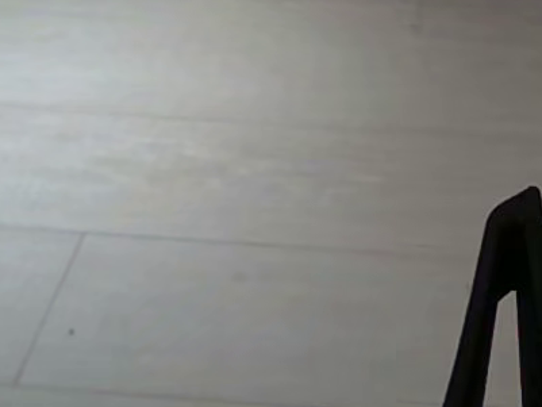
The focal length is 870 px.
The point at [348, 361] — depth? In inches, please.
33.9 inches

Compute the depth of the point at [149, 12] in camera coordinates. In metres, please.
1.304 metres

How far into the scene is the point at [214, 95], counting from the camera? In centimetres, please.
116.7 centimetres

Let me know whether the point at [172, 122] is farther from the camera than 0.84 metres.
yes

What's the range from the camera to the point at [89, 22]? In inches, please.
51.2 inches

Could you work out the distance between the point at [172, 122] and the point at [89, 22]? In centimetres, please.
25.2 centimetres

